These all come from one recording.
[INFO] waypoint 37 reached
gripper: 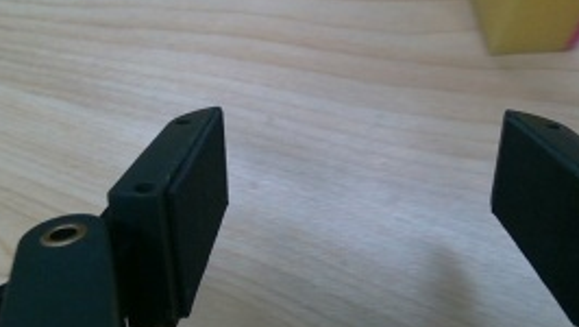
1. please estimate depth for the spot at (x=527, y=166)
0.088m.
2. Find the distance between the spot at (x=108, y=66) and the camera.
0.157m.
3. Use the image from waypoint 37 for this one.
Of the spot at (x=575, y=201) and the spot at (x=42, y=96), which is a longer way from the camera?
The spot at (x=42, y=96).
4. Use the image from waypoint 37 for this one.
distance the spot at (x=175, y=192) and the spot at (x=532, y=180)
0.064m.
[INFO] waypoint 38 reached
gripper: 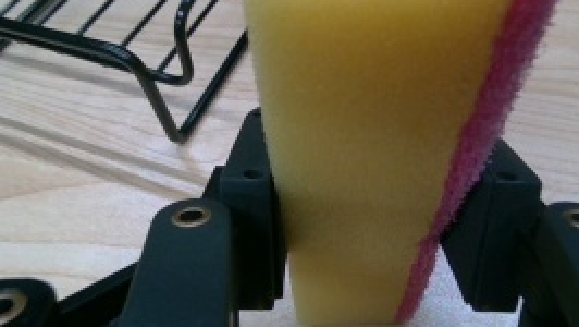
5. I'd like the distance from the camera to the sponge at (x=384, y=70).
0.051m.
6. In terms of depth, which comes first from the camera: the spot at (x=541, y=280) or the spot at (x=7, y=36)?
The spot at (x=541, y=280).
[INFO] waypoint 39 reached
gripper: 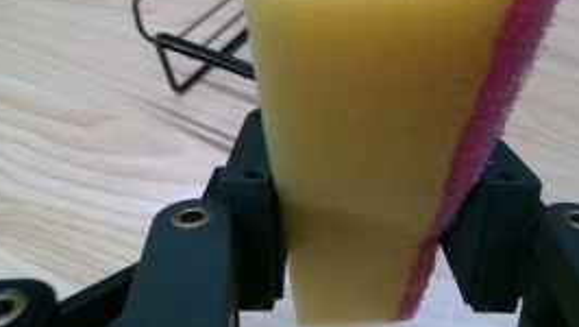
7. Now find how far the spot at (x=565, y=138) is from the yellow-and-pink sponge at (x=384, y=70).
0.224m.
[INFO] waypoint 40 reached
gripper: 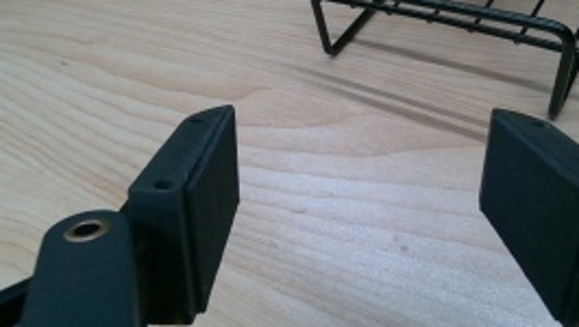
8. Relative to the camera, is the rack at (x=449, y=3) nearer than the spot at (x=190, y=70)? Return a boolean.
True
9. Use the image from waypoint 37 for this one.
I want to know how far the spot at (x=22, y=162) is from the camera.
0.142m.
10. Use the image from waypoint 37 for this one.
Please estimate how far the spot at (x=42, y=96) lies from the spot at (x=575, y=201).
0.149m.
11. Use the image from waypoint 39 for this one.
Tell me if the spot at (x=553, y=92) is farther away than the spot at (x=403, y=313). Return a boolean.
True
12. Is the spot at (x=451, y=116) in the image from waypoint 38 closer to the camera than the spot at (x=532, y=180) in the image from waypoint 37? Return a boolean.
True
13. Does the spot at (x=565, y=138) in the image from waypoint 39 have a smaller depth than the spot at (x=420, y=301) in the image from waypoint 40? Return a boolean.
False
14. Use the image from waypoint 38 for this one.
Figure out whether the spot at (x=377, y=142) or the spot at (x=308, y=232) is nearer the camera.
The spot at (x=377, y=142).
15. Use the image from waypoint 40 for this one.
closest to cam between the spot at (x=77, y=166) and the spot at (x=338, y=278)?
The spot at (x=338, y=278).
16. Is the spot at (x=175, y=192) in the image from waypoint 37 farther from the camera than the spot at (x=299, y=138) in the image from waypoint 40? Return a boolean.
False
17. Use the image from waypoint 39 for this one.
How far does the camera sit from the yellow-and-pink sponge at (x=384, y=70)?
0.053m.
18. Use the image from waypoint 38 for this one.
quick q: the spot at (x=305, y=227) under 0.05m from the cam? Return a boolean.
False
